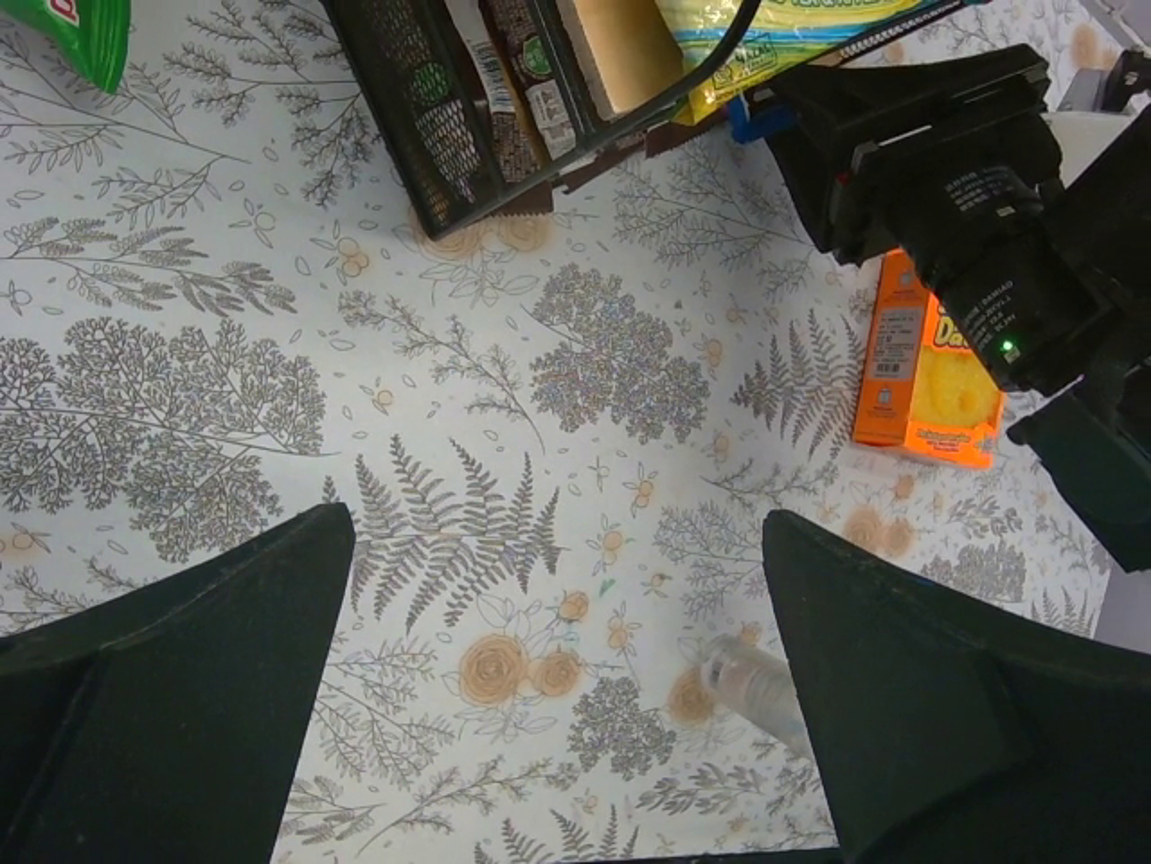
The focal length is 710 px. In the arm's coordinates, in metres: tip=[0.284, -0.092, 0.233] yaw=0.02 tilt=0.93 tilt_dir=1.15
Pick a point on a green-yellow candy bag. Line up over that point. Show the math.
Green-yellow candy bag: at (85, 27)
Spot straight below the gripper: (338, 448)
Offset right in the image: about -0.092 m
Offset up in the image: about 0.153 m
Image right, in the arm's axes = (cos(yaw), sin(yaw)) = (cos(0.02), sin(0.02)) = (1.000, 0.020)
Image up, in the arm's axes = (-sin(yaw), cos(yaw)) = (-0.020, 1.000)
Move = offset right * image right + offset up * image up = -0.092 * (1.000, 0.020) + 0.153 * (-0.020, 1.000) = (-0.095, 0.151) m
Goal = tip + move = (0.284, -0.092) + (-0.095, 0.151) = (0.189, 0.059) m
Distance to move = sqrt((-0.095)^2 + 0.151^2) = 0.178 m
Lined up to begin with (within 0.02 m)? 0.178 >= 0.02, so no
